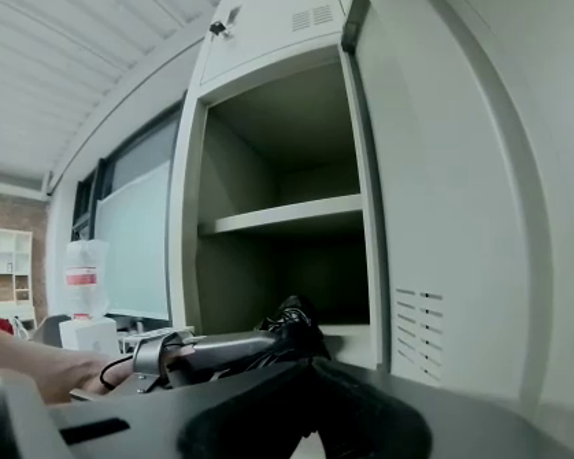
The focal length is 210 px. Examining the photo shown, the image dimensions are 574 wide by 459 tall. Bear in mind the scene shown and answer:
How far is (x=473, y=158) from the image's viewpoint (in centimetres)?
6.6

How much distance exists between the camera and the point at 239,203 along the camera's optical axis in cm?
42.9

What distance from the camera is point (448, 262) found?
8.6cm

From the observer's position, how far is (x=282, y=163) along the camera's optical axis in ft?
1.954

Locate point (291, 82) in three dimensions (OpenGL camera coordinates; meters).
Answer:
(0.001, 0.234, -0.300)

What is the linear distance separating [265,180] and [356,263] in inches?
13.23

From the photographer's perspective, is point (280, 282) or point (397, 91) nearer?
point (397, 91)

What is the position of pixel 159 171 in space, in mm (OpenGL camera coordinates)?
(-1068, 492, -1621)

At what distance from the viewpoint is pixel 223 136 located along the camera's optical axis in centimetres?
39.5

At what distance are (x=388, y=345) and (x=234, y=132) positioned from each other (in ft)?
1.513

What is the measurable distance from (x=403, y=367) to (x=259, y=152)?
0.529 meters

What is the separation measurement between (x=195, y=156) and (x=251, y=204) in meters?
0.191

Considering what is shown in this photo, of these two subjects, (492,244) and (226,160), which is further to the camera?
(226,160)

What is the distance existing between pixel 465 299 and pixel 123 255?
7.505ft

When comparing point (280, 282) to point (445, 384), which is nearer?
point (445, 384)

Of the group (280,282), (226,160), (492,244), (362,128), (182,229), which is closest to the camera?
(492,244)

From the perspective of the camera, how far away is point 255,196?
50.0 cm

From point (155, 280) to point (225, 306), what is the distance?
1.389 meters

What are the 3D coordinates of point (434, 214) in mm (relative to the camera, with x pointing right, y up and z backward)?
(83, 10, -100)

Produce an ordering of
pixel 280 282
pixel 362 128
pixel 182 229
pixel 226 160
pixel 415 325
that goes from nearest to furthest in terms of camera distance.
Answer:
pixel 415 325
pixel 362 128
pixel 182 229
pixel 226 160
pixel 280 282

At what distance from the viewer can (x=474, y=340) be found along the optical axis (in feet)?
0.197

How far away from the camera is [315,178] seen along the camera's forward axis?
2.013 feet

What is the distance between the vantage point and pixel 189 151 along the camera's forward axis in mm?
305
